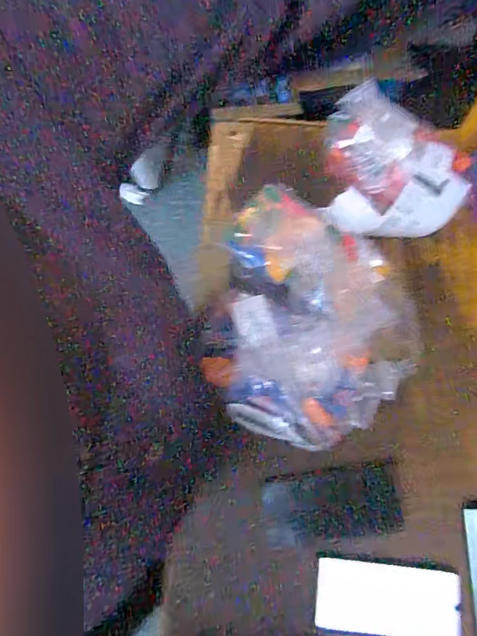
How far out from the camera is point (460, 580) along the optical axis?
53.5 centimetres

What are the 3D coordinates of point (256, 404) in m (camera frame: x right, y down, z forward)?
(0.024, 0.092, 0.515)

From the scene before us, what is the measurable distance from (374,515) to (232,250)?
36.9 centimetres

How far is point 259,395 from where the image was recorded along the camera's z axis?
516 mm

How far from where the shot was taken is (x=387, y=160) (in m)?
0.58

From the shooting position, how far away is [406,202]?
57.9cm

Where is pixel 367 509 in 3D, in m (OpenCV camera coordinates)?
(0.162, 0.230, 0.563)

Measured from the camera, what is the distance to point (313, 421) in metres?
0.50

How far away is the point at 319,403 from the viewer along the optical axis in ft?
1.64

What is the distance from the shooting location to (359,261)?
1.765ft

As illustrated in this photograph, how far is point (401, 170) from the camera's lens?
57.6 cm

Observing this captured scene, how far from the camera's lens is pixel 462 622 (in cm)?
52.0

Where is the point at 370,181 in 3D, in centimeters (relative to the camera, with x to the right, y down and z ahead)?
(18.6, -19.3, 59.9)

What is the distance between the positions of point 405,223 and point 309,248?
0.494 ft
